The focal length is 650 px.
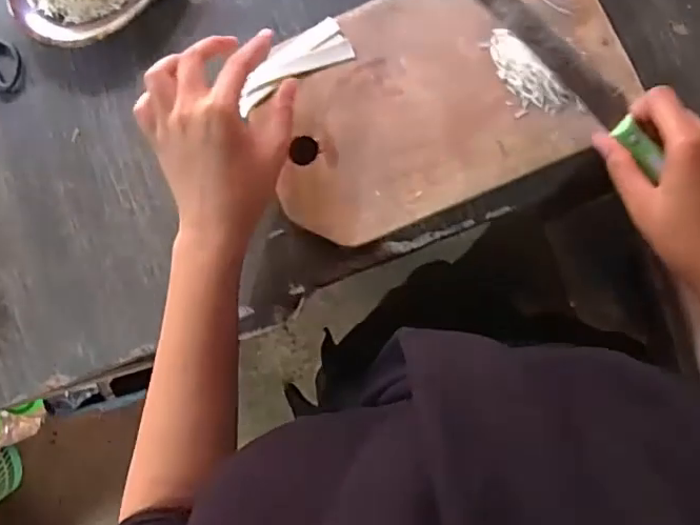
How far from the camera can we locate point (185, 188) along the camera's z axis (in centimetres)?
39.8

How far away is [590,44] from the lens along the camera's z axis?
0.413m

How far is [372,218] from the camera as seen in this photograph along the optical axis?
1.450ft

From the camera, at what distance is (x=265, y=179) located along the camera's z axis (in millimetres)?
405

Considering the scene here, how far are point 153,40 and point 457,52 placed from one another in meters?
0.243

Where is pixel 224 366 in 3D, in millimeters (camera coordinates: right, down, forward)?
(-82, 68, 416)

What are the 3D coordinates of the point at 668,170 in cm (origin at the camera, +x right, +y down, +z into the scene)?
(17.9, -5.1, 32.9)

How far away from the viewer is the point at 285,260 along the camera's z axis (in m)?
0.472

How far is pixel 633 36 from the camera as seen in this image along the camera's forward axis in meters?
0.421

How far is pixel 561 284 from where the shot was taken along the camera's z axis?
4.178 ft

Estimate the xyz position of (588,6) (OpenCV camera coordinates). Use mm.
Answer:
(168, -180, 407)

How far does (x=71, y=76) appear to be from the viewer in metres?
0.498

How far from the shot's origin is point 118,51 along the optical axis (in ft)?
1.605
